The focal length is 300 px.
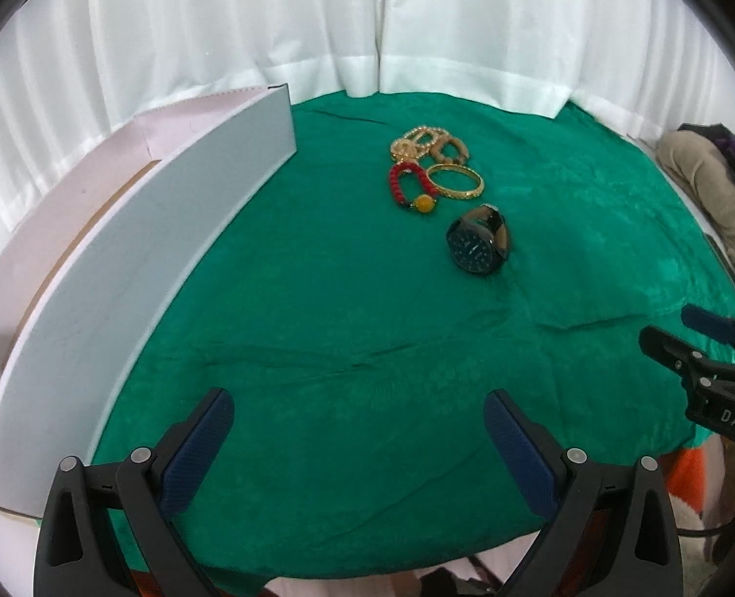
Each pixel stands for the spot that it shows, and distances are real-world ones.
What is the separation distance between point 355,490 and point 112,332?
0.198 meters

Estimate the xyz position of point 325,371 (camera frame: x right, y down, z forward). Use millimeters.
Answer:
(-28, 49, 197)

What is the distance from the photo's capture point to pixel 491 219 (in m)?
0.226

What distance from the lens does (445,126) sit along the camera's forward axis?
1.336ft

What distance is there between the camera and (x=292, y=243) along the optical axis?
0.267 m

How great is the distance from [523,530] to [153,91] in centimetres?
88.7

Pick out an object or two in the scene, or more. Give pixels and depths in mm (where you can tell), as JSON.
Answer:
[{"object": "long white box", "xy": [131, 275], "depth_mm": 167}, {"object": "red bead bracelet", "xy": [408, 184]}, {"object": "gold bangle", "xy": [456, 181]}, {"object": "black watch", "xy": [479, 246], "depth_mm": 217}]

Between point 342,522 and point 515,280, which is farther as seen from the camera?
point 515,280

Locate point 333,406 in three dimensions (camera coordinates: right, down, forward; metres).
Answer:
(-0.021, 0.069, 0.183)

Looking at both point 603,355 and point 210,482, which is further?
point 603,355

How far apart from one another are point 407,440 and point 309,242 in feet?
0.612

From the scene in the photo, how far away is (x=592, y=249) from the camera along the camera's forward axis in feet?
0.856

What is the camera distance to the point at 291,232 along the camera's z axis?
0.275m

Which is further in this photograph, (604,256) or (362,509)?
(604,256)

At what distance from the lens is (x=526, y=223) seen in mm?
280

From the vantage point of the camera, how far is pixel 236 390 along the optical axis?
18.8 centimetres

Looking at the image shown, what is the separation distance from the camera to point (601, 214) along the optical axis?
29.9 centimetres

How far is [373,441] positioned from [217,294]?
17.4 centimetres
